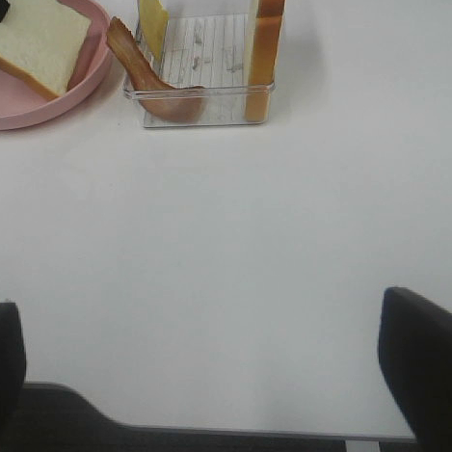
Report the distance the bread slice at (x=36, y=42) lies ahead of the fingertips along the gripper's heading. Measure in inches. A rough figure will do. Something like 16 in.
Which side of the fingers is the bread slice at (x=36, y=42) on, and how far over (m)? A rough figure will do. 0.15 m to the left or so.
